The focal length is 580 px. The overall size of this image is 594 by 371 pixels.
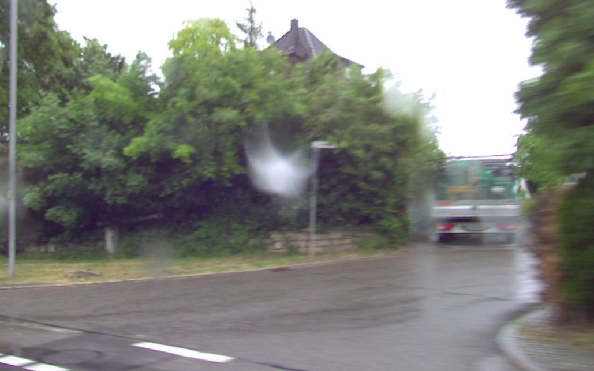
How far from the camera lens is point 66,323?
9014mm

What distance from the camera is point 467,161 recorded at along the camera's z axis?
17.2 metres

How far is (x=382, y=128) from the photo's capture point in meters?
15.7

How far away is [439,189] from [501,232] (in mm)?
2368

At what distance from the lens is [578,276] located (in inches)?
285

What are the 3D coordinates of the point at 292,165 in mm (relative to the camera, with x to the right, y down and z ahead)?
(-151, -526, 15786)

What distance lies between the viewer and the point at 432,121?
16940mm

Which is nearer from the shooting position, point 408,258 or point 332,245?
point 408,258

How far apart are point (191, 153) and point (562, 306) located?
10206mm

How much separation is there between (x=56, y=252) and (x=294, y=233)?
26.8 ft

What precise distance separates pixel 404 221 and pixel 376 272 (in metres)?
3.79

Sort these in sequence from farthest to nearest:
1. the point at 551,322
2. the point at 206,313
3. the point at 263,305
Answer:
the point at 263,305
the point at 206,313
the point at 551,322

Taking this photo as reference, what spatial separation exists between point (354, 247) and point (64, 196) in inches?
359

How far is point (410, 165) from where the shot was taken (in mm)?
15508

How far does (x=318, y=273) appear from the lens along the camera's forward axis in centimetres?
1364

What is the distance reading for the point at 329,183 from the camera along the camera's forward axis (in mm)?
16112

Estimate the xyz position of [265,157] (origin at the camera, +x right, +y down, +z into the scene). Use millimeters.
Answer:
(-1001, -819, 17935)

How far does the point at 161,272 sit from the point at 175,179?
3278mm

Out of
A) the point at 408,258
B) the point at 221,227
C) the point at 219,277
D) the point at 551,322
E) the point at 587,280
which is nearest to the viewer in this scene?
the point at 587,280

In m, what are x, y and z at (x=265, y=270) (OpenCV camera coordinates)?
(-0.79, 2.04, 14.06)

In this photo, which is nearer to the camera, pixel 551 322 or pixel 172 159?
pixel 551 322

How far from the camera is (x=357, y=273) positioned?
13332 millimetres

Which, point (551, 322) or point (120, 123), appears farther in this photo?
point (120, 123)
